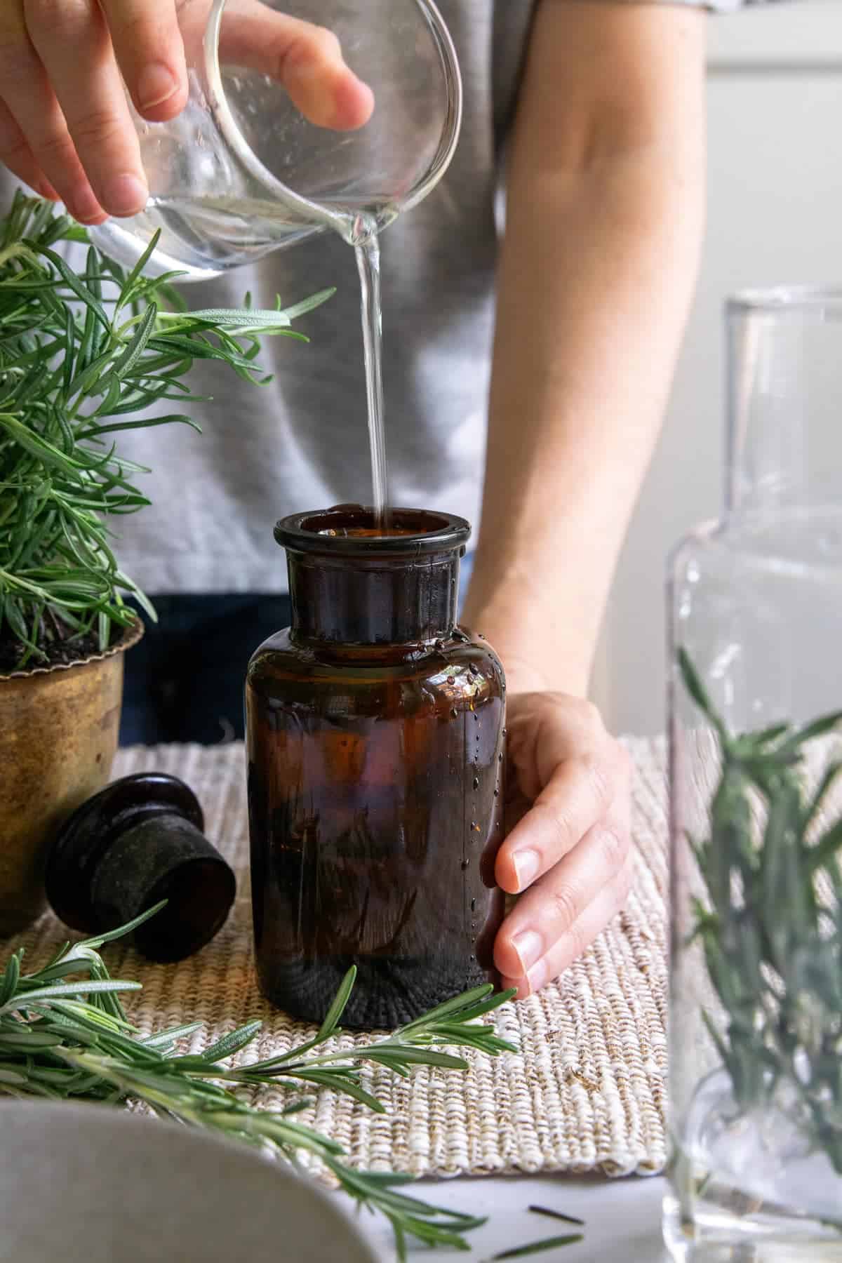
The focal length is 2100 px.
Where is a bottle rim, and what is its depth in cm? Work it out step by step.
Location: (358, 519)
Endpoints: (276, 532), (470, 532)
Span in the image = 470 − 276 = 194 px
True span ≈ 5.4 cm
Distance from the camera = focal length × true span ÷ span in the image = 2100 × 5.4 ÷ 194 = 58.5 cm
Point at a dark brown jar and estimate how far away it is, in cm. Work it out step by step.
Location: (375, 774)
Endpoints: (371, 517), (371, 1024)
Span in the image = 1024 − 517 = 507 px
True span ≈ 14.2 cm
Distance from the camera = focal length × true span ÷ span in the image = 2100 × 14.2 ÷ 507 = 58.8 cm
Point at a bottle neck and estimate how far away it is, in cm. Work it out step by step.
Location: (372, 598)
Endpoints: (290, 599), (457, 596)
Span in the image = √((457 − 290)² + (599 − 596)²) = 167 px
True span ≈ 4.6 cm
Distance from the camera = focal length × true span ÷ span in the image = 2100 × 4.6 ÷ 167 = 57.8 cm
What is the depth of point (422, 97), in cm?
66.7
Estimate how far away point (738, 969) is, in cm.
46.9
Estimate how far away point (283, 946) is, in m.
0.599
